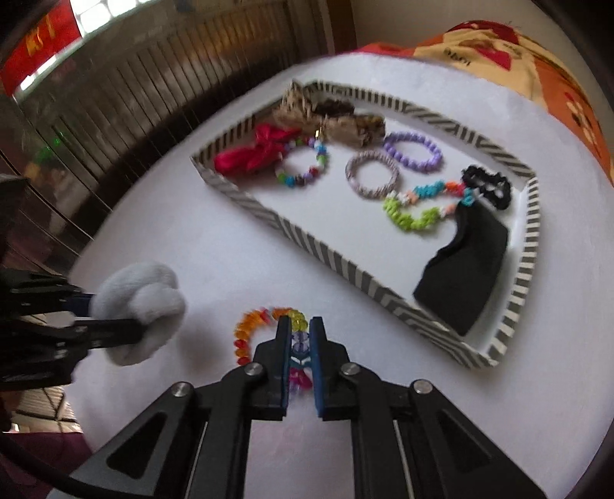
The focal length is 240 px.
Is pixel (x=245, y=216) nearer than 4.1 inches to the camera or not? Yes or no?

No

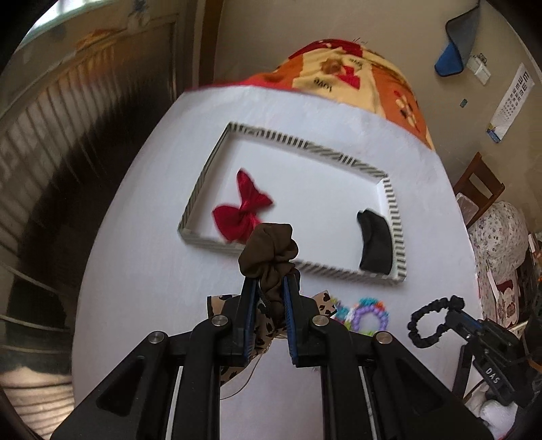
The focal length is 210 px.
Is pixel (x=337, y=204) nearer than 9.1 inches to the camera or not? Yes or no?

No

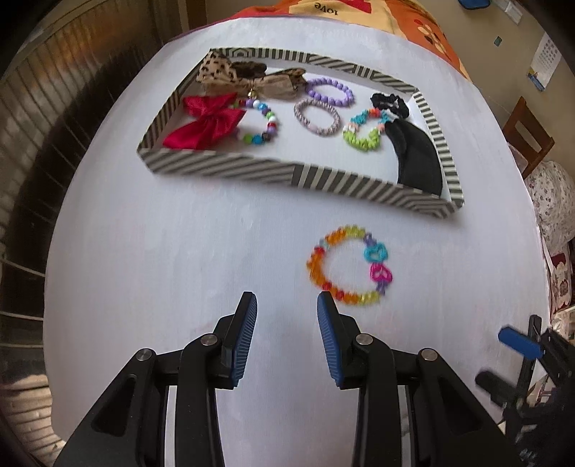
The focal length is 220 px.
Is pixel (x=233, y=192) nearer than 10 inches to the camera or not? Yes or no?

Yes

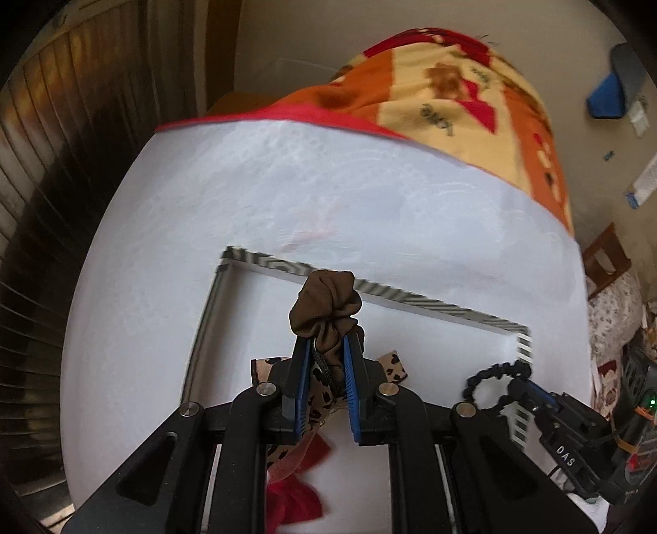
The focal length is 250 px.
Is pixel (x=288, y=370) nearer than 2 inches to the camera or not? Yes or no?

No

